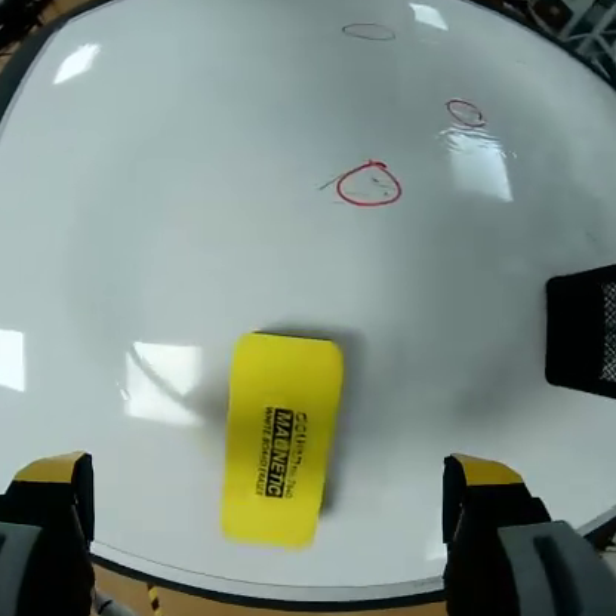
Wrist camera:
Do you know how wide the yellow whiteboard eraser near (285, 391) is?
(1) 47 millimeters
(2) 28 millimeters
(1)
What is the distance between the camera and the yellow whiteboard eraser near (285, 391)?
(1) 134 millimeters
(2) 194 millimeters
(1)
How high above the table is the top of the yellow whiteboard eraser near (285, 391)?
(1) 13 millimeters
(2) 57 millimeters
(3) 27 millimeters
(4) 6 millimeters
(3)
